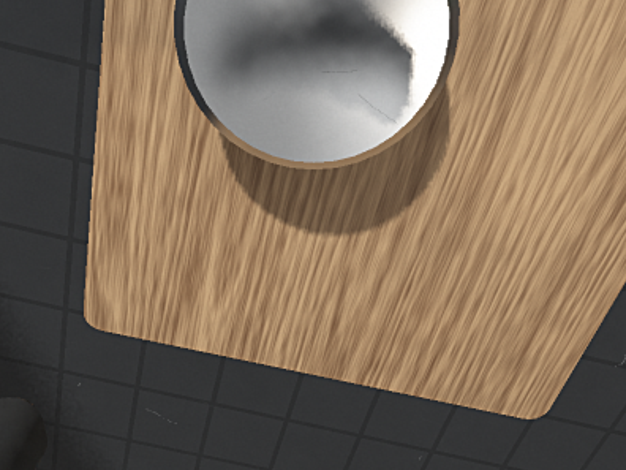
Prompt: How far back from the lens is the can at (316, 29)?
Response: 0.157 metres from the camera.

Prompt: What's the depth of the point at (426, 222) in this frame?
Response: Somewhere near 0.226 metres.

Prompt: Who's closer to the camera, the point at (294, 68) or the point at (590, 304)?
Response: The point at (294, 68) is nearer.

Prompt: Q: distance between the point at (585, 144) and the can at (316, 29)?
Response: 0.117 metres or so.

